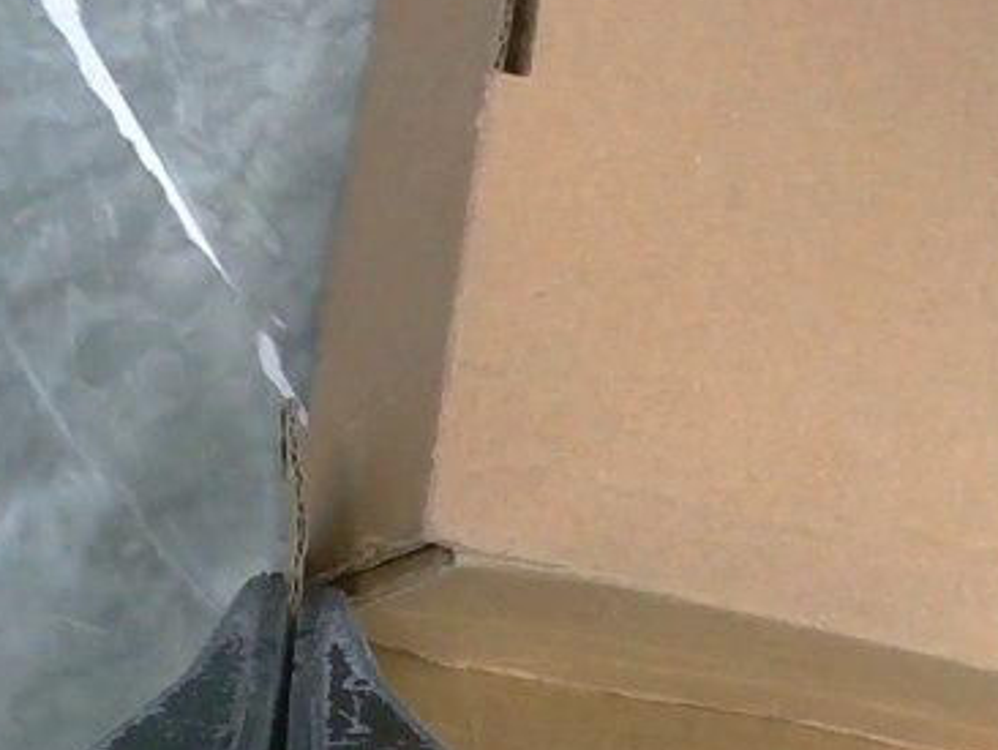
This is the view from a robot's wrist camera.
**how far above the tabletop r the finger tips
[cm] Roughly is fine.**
4cm.

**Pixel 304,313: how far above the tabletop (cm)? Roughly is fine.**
0cm.

